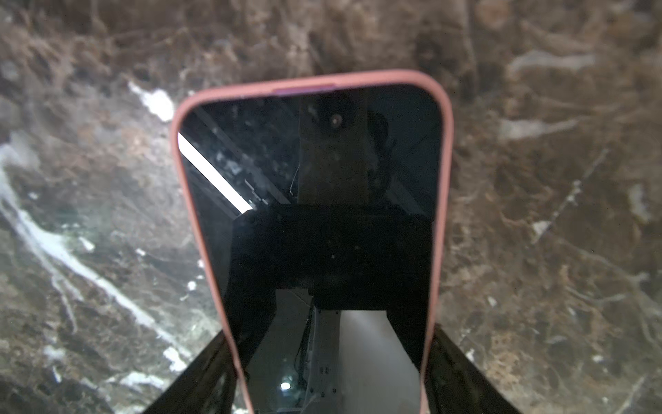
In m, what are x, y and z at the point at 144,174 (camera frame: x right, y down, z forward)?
(-0.060, -0.010, 0.075)

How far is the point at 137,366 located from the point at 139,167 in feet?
0.287

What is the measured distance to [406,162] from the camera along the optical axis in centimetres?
7.3

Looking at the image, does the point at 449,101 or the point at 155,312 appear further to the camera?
the point at 155,312

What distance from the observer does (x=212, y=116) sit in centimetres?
6.9

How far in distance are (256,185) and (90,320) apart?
3.63 inches

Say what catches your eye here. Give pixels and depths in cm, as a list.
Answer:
- pink case (447, 138): 7.1 cm

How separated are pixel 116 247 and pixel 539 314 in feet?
0.540

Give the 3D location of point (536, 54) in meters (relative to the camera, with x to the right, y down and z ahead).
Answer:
(0.057, -0.039, 0.064)

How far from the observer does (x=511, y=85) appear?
0.067 m

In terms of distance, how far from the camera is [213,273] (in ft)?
0.277

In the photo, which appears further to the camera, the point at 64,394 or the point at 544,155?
the point at 64,394

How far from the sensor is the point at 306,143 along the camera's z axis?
71 millimetres

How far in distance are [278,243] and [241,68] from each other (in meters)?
0.051

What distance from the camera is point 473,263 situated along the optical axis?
8.6 centimetres

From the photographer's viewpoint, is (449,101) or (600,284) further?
(600,284)

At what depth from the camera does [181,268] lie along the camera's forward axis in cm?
8.6

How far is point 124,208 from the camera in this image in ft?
0.258
